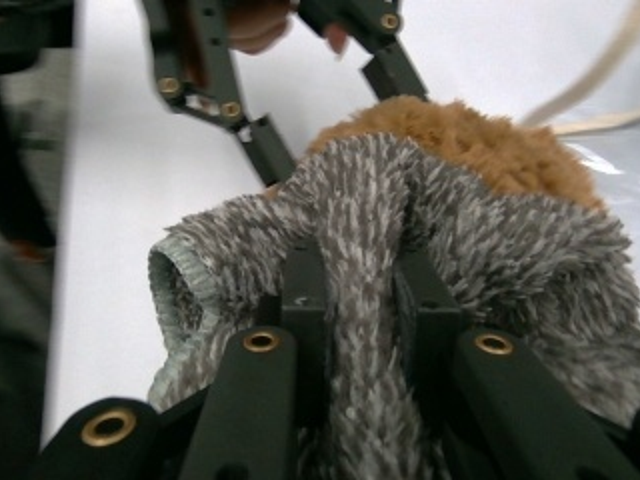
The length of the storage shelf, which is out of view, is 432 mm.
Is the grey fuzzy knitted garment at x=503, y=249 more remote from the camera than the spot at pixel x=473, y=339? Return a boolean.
true
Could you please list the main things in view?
Grey fuzzy fabric, brown fluffy item, black grippers, white surface, part of a hand
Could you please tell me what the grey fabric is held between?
The black gripper jaws in the foreground
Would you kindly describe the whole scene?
Black gripper jaws in the foreground are holding a fuzzy grey fabric item above or on a white surface. A fluffy brown item sits just behind it, and another black gripper reaches in from the top with part of a hand visible beside it. The left edge of the view is dark and blurry.
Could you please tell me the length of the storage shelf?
The storage shelf is 432 mm long.
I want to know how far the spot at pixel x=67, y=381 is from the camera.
22.1 centimetres or so.
